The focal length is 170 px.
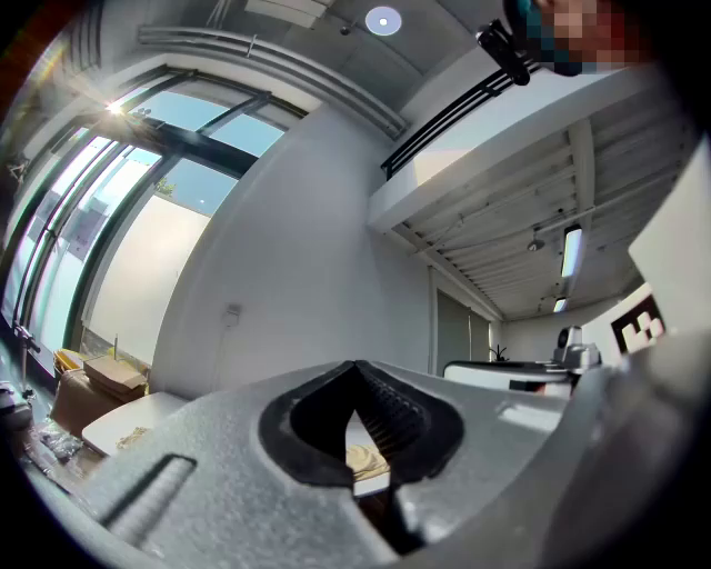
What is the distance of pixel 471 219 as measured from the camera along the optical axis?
1.553m

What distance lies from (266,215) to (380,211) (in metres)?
0.983

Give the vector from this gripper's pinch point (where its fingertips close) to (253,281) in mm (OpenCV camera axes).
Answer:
(-628, -50, 824)

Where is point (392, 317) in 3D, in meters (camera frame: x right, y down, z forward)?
(0.350, 0.338, 1.526)

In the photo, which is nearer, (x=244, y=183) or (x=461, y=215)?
(x=244, y=183)

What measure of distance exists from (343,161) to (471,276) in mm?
2705

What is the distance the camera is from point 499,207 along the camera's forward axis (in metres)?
1.305

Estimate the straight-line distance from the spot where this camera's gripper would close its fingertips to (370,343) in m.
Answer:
1.288

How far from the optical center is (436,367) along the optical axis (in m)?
1.712

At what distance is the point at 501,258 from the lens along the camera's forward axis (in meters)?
2.008

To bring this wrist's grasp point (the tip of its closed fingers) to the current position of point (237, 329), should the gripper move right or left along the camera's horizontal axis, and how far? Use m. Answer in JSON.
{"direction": "left", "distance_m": 0.677}

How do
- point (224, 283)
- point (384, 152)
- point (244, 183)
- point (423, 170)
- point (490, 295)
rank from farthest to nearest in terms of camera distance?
point (490, 295), point (384, 152), point (423, 170), point (244, 183), point (224, 283)

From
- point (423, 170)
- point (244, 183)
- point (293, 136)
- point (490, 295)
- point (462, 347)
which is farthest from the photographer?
point (490, 295)

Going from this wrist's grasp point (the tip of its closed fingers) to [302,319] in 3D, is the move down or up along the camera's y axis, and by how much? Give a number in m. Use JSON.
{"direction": "down", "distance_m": 0.197}

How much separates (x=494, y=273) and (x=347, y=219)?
2683 mm

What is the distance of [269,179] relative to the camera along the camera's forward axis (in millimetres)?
1128

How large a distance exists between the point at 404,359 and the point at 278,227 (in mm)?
1587

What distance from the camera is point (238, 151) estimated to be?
1208 mm

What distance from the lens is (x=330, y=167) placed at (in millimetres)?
1546

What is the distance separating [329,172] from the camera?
59.74 inches

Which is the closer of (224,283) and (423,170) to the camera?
(224,283)

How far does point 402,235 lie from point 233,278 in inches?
63.21

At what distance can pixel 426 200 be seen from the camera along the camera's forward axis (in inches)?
48.46

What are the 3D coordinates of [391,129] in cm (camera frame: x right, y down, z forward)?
(64.4, -270.0, 233.5)

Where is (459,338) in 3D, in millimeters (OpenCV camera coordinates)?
(1883, 1038, 2665)

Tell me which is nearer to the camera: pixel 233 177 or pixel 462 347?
pixel 233 177

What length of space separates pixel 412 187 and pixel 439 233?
912 mm
